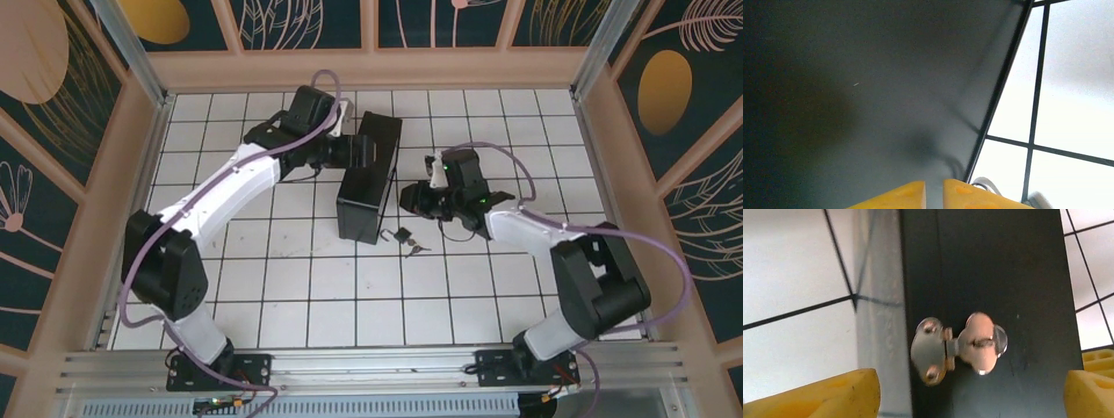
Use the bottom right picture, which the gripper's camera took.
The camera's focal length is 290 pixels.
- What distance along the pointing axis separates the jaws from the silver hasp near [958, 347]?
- 1.5 cm.
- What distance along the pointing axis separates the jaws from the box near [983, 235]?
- 5.1 cm.
